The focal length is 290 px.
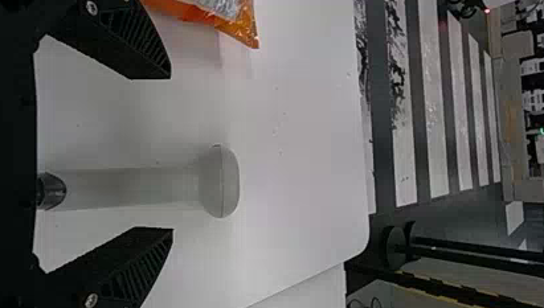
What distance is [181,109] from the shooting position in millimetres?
303

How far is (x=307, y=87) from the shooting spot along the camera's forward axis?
43.5cm

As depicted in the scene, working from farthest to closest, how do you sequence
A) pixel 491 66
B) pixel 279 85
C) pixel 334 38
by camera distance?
pixel 491 66, pixel 334 38, pixel 279 85

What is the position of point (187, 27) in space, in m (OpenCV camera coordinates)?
(-0.092, -0.138, 0.311)

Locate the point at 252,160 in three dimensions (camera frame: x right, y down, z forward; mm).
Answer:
(-25, 8, 360)

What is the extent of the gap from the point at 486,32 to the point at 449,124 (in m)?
2.920

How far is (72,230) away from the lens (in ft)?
0.777

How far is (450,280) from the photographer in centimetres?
191.0

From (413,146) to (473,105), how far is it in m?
2.246

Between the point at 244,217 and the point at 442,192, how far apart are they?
10.404ft

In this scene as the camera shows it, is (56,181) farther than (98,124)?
No

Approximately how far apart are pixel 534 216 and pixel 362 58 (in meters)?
8.484

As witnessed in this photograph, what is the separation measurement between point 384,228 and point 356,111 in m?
1.814

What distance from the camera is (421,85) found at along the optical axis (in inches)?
106.49

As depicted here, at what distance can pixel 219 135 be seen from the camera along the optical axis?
331 mm

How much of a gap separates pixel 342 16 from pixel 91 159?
0.455 m

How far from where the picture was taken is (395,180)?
2.236 meters

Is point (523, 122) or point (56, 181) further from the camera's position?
point (523, 122)

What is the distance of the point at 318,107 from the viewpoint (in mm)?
451

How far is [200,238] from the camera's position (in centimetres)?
31.0

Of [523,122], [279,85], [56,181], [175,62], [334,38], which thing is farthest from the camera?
[523,122]

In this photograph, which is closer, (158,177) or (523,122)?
(158,177)

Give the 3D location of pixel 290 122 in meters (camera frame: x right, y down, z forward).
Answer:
(0.026, -0.045, 0.408)
